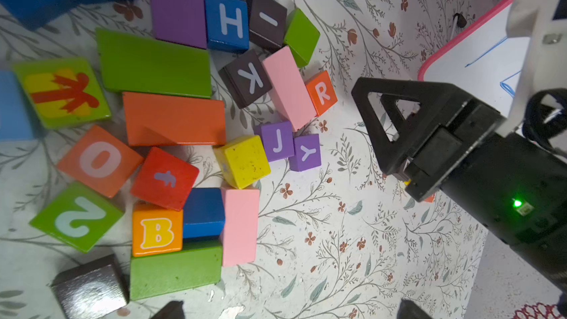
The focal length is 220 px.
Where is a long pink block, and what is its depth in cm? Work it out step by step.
Pixel: (290, 97)
Endpoints: (270, 96), (304, 82)
Size in the image = √((304 - 270)² + (96 - 82)²) = 37 px
Real size ≈ 3.2 cm
Depth = focal length × real size / size in the image = 220 × 3.2 / 37 = 19.0 cm
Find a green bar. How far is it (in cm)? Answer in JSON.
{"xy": [143, 65], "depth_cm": 13.3}
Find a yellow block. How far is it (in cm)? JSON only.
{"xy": [241, 158], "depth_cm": 16.1}
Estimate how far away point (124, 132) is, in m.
0.144
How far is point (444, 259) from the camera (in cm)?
48.1
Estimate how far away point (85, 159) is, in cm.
12.6
